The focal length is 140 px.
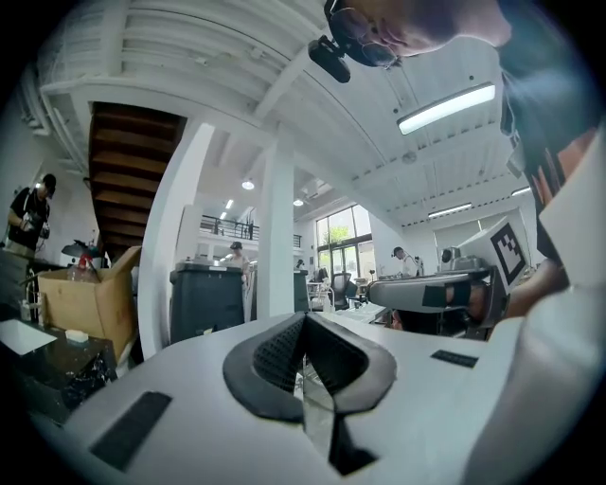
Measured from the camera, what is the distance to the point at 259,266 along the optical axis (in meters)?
1.136

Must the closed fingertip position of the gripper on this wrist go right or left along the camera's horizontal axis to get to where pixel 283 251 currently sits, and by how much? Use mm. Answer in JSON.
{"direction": "left", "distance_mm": 166}

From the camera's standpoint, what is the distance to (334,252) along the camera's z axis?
6.959m

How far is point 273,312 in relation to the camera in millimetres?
928

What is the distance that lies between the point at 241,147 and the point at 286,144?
4038 millimetres

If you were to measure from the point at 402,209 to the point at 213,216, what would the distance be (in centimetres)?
717.2

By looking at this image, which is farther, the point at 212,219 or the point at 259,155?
the point at 212,219

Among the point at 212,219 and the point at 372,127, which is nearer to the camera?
the point at 372,127

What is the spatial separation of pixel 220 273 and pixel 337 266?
630.5 centimetres

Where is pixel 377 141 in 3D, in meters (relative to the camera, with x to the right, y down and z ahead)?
(0.993, -1.369, 1.575)

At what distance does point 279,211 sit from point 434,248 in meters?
5.570

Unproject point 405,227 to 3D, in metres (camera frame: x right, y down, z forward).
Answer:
(3.905, -0.557, 4.801)

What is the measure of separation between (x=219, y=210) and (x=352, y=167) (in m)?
5.890

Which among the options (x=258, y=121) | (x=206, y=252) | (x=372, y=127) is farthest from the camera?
(x=206, y=252)

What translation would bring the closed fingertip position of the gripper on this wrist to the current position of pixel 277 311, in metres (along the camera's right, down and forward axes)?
(-0.195, 0.440, 0.842)

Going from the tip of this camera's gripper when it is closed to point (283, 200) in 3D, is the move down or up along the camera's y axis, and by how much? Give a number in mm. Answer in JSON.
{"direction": "up", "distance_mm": 415}

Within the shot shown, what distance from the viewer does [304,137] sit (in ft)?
5.215

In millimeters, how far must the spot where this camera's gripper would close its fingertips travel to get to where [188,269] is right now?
1054

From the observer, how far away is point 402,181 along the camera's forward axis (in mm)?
2361

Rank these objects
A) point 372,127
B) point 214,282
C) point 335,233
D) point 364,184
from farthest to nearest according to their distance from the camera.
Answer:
point 335,233 > point 364,184 > point 372,127 > point 214,282

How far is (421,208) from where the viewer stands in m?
3.111

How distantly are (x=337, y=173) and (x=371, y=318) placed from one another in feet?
6.685

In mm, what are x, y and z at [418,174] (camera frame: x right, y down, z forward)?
(2131, -1266, 2104)

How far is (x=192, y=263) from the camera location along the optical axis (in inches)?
32.08

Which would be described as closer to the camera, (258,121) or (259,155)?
(258,121)

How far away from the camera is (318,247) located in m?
7.265

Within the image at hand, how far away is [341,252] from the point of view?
678.2cm
